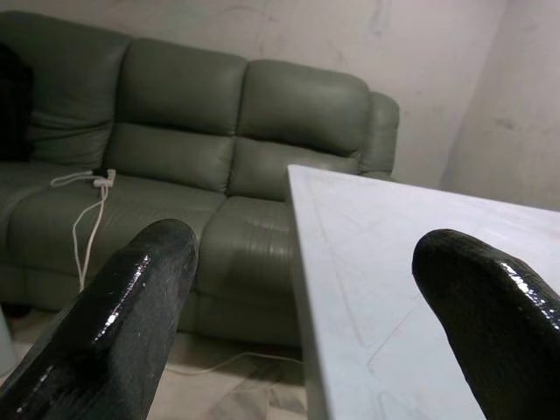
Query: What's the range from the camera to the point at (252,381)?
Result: 103.7 cm
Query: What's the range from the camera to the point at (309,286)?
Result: 32.2 cm
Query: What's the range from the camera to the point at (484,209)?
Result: 73.4 cm
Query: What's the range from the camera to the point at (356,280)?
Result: 34.9 cm
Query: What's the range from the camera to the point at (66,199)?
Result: 98.0 cm
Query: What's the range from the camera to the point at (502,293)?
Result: 6.9 cm
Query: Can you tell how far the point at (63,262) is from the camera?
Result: 94.2 cm
